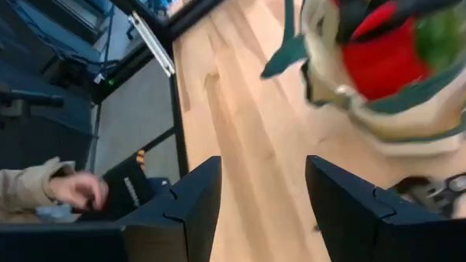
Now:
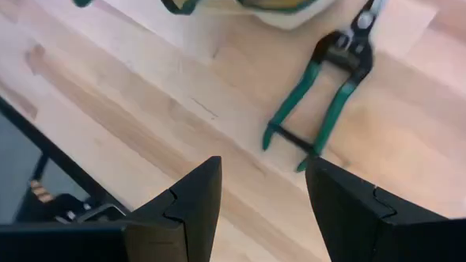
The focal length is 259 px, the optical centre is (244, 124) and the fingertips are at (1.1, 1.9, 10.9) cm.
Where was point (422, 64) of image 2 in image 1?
out of view
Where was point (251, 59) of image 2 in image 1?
[345, 159]
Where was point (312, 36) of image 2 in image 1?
[402, 169]
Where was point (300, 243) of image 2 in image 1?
out of view
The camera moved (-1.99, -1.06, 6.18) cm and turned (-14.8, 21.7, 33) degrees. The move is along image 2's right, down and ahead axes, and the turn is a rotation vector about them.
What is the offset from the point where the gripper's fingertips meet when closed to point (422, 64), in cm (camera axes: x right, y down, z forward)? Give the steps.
In image 1: out of view, so can't triangulate
Estimated depth ~ 19.8 cm
Right of the camera ~ 13.8 cm
Down from the camera ~ -4.7 cm
Offset = (right, down, depth) - fingertips = (13.8, -4.7, 19.8) - (1.1, 1.9, 10.9) = (12.7, -6.6, 8.9) cm
Between the fingers? no
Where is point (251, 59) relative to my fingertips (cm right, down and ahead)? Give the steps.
In image 1: (345, 159)
Lens distortion: small
Corrected for the turn = (345, 159) rotated by (14.8, -21.7, -33) degrees = (232, 64)
Parallax in x = 232 - 251 = -19 px
Pixels from centre = 232 - 244 = -12 px
Depth = (focal length * move right - pixels from centre * move ahead) / parallax = (259 * (-1.99) - (-12) * 6.18) / (-19) = (-515.41 - (-74.16)) / (-19) = -441.25 / (-19) = 23.2 cm
Right of the camera = (x - centre x) * depth / focal length = (251 - 244) * 23.2 / 259 = 0.6 cm
Down from the camera = (y - centre y) * depth / focal length = (59 - 124) * 23.2 / 259 = -5.8 cm
Offset = (right, down, depth) - fingertips = (0.6, -5.8, 23.2) - (1.1, 1.9, 10.9) = (-0.5, -7.7, 12.3) cm
Between the fingers? no
